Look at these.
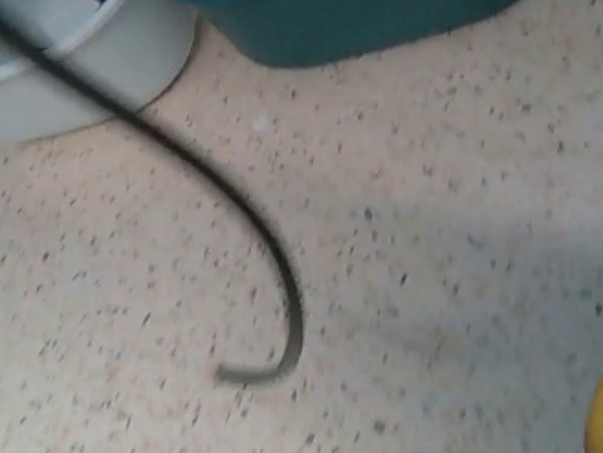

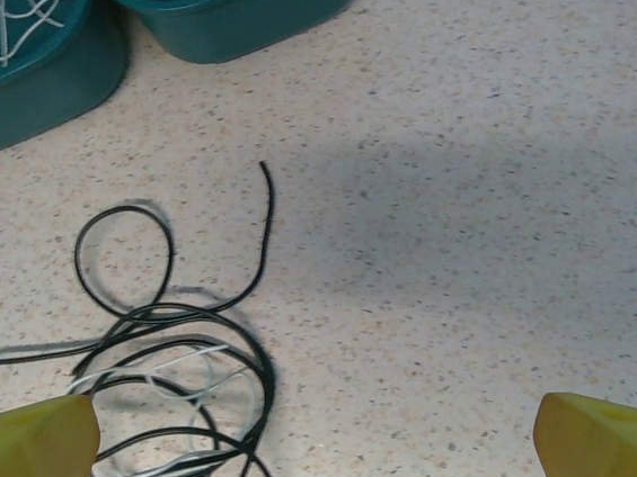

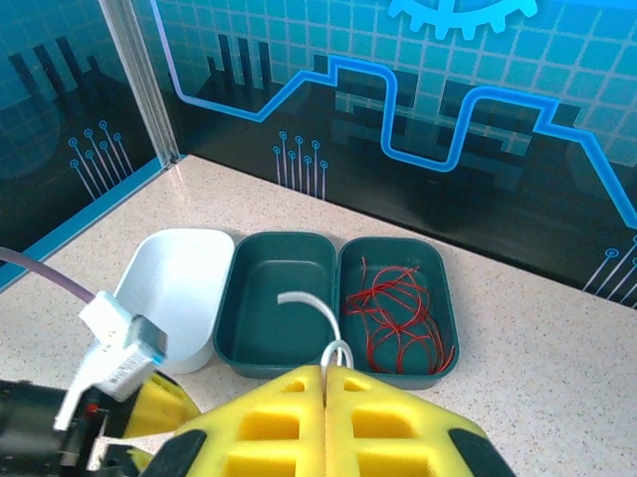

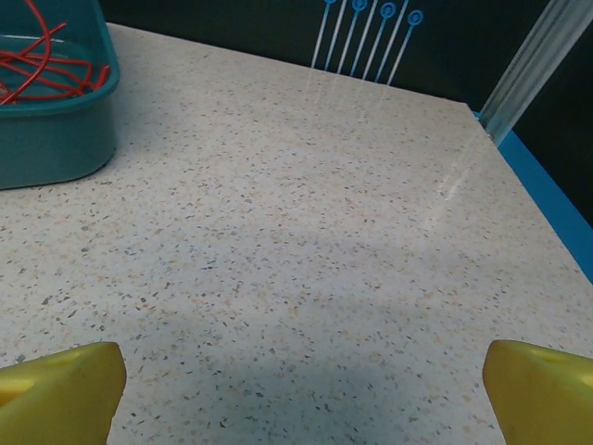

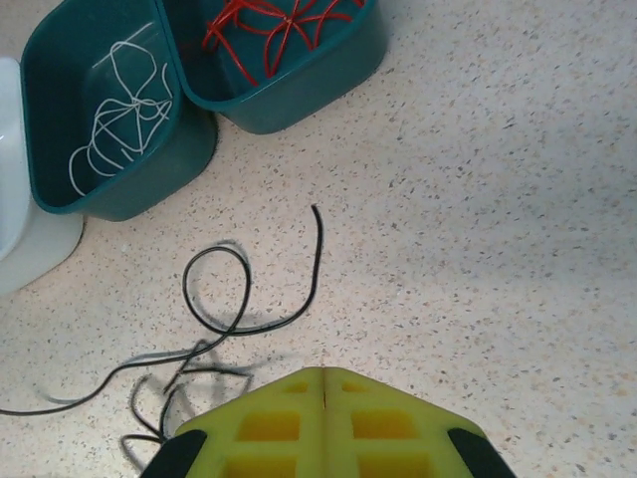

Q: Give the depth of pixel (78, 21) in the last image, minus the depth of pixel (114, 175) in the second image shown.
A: 129 millimetres
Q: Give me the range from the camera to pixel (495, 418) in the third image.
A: ~508 millimetres
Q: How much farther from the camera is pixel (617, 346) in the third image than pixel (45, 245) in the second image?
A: 308 millimetres
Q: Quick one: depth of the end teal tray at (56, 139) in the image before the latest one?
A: ~213 millimetres
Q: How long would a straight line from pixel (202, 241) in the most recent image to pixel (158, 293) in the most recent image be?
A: ~59 millimetres
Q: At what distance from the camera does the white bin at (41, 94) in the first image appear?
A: ~314 millimetres
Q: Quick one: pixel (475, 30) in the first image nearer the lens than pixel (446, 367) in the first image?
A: No
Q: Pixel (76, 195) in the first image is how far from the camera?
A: ~337 millimetres
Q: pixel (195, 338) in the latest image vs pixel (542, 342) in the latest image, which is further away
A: Pixel (195, 338) in the latest image
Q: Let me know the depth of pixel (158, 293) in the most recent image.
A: ~335 millimetres
